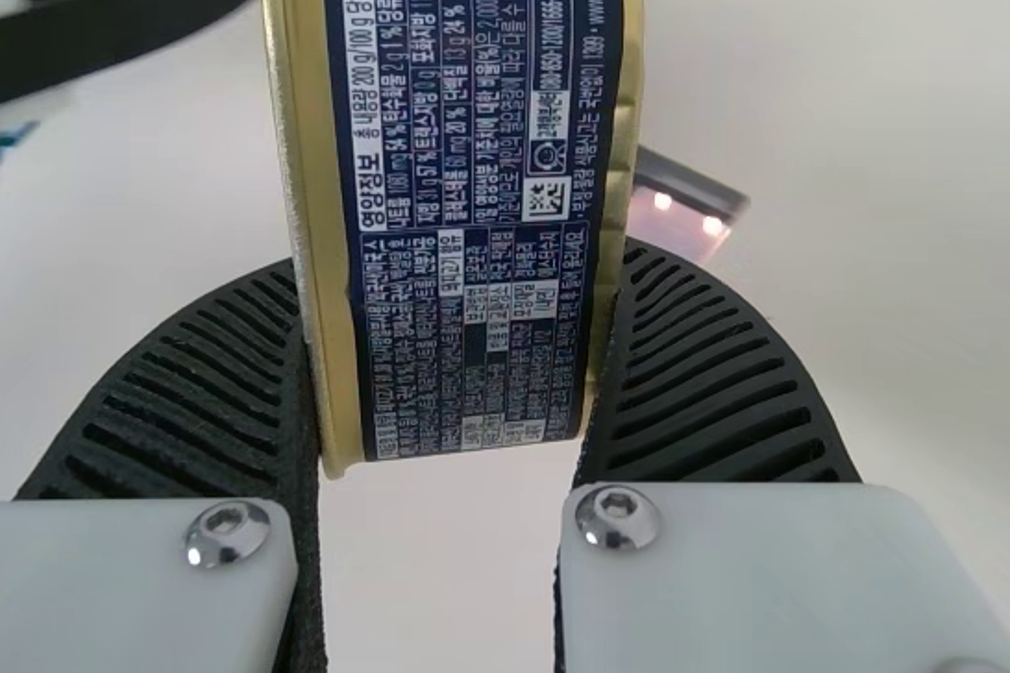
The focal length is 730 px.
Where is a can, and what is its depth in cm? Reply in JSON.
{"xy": [454, 50], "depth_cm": 8.5}
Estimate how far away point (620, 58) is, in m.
0.089
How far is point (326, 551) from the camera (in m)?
0.281
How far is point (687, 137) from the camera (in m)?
0.313
